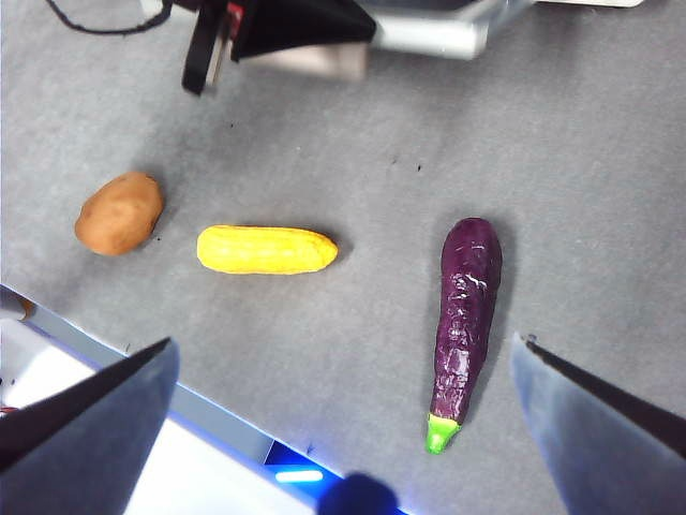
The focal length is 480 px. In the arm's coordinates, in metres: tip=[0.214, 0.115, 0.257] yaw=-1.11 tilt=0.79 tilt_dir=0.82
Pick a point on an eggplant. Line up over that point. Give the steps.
Eggplant: pixel (466, 323)
Spot straight below the gripper: (456, 404)
Gap right in the image ≈ 0.012 m
Gap up in the image ≈ 0.051 m
Image right, in the arm's axes = (cos(yaw), sin(yaw)) = (cos(-1.11), sin(-1.11)) = (0.445, -0.896)
Image up, in the arm's axes = (-sin(yaw), cos(yaw)) = (0.896, 0.445)
Move = gap right · image right + gap up · image up = 0.012 · (0.445, -0.896) + 0.051 · (0.896, 0.445) = (0.051, 0.012) m
Target = tip + move = (0.214, 0.115) + (0.051, 0.012) = (0.265, 0.127) m
Distance to move = √(0.051² + 0.012²) = 0.052 m
Lined up to begin with (within 0.02 m)? 0.052 ≥ 0.02, so no
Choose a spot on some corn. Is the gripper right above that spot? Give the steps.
Corn: pixel (266, 250)
Spot straight below the gripper: (456, 404)
Gap right in the image ≈ -0.146 m
Gap up in the image ≈ 0.123 m
Image right, in the arm's axes = (cos(yaw), sin(yaw)) = (cos(-1.11), sin(-1.11)) = (0.445, -0.896)
Image up, in the arm's axes = (-sin(yaw), cos(yaw)) = (0.896, 0.445)
Move = gap right · image right + gap up · image up = -0.146 · (0.445, -0.896) + 0.123 · (0.896, 0.445) = (0.045, 0.186) m
Target = tip + move = (0.214, 0.115) + (0.045, 0.186) = (0.259, 0.301) m
Distance to move = √(0.045² + 0.186²) = 0.191 m
Lined up (within 0.02 m)? 0.191 ≥ 0.02, so no
